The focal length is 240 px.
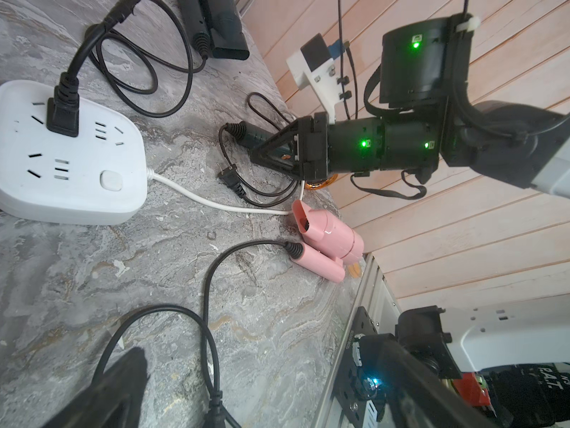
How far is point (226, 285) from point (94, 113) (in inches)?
7.69

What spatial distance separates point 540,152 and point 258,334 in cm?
30.6

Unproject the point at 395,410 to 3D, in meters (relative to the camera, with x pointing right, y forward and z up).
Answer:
(0.039, 0.087, -0.065)

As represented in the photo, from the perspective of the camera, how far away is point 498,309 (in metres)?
0.342

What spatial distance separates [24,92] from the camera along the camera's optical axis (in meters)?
0.156

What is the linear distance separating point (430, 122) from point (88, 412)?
0.307 metres

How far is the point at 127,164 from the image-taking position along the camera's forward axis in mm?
195

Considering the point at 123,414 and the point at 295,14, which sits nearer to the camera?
the point at 123,414

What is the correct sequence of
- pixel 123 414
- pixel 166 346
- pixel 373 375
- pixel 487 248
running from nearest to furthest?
1. pixel 123 414
2. pixel 166 346
3. pixel 373 375
4. pixel 487 248

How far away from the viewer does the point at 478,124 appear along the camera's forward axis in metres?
0.229

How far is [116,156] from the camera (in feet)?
0.624

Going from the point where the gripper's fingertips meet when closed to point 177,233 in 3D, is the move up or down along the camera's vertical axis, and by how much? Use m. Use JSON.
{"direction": "up", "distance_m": 0.033}

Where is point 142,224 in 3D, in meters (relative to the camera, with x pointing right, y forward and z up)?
(-0.136, 0.215, -0.009)

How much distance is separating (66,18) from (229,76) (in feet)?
0.804

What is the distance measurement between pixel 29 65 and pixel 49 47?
0.031 m

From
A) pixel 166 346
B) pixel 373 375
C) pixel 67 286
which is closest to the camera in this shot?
pixel 67 286

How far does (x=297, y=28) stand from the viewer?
0.607 meters

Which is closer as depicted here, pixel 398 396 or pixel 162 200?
pixel 398 396

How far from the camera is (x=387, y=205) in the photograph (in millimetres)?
651

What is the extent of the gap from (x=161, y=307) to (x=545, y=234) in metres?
0.726

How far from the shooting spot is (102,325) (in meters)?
0.164

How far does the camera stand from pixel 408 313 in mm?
406

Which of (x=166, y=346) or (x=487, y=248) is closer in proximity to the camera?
(x=166, y=346)

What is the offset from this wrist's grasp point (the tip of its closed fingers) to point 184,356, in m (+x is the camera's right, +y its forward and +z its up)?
(-0.081, 0.109, -0.066)

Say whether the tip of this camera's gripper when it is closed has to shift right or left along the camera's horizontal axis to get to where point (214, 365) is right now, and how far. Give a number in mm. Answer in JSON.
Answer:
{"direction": "left", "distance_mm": 55}

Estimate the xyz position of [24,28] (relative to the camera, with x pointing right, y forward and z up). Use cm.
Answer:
(-23.3, 19.6, 15.6)

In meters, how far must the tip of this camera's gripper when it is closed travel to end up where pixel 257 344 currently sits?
0.197
